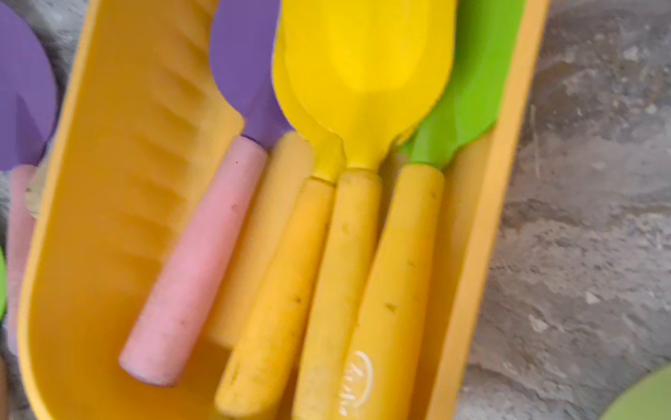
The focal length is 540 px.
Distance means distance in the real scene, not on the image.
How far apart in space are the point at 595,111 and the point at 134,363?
7.67 inches

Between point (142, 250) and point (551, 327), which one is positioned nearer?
point (551, 327)

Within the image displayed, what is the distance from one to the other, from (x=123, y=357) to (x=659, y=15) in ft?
0.757

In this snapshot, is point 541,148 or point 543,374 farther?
point 541,148

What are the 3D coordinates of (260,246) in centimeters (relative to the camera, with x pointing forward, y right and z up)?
(24.1, -3.3, -1.6)

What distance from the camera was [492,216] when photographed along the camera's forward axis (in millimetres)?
138

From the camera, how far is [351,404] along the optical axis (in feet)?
0.548

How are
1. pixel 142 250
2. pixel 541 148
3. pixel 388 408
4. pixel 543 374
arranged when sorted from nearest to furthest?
pixel 388 408 → pixel 543 374 → pixel 541 148 → pixel 142 250

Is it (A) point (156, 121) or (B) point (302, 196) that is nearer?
(B) point (302, 196)

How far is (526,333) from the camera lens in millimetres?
190

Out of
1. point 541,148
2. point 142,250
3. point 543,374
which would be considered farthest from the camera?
point 142,250

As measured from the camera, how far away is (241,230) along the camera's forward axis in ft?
0.806

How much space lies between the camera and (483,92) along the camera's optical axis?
0.200 m

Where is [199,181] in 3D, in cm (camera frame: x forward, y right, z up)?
(25.2, -6.1, 1.0)

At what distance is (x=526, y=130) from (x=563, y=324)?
0.226 feet

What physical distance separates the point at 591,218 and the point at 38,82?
0.291 m

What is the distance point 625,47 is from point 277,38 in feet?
0.423

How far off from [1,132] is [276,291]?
0.699 feet

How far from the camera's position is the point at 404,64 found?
208mm

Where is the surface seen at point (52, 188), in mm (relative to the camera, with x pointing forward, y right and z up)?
(205, -104, 6)

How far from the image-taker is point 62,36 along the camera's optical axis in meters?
0.329

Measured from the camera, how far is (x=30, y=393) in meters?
0.191

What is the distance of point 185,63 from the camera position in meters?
0.245
